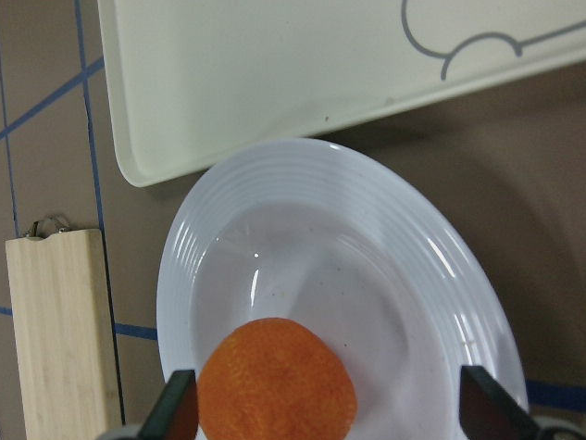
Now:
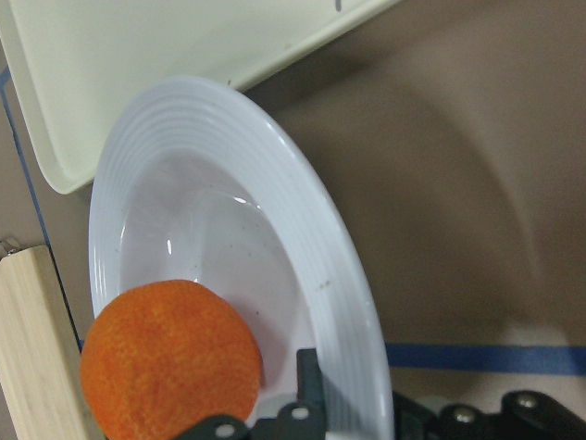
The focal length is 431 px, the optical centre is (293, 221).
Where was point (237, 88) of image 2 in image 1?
[334, 130]
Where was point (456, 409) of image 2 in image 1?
on the gripper
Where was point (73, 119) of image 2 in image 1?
[159, 121]
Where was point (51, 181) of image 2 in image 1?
[126, 173]
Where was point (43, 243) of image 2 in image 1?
[96, 226]
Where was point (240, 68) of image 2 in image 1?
[339, 109]
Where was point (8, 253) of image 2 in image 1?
[59, 231]
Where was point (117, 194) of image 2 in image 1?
[206, 198]
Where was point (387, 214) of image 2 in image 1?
hidden
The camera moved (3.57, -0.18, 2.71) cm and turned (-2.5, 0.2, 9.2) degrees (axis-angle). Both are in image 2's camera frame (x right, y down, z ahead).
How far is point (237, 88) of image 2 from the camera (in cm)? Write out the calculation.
Same point in image 1: (334, 130)
Lens distortion: small
Corrected for the turn = (334, 130) rotated by (2.5, -0.2, -9.2) degrees = (316, 105)
Disparity in x = 316 - 237 = 79 px
Pixels from centre = 316 - 293 = 23 px
Depth = (focal length * move right - pixels from centre * move ahead) / disparity = (431 * 3.57 - 23 * 2.71) / 79 = (1538.67 - 62.33) / 79 = 1476.34 / 79 = 18.7 cm
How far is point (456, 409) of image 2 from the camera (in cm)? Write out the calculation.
Same point in image 1: it moves with the camera, so can't triangulate
Estimated depth ≈ 11.0 cm
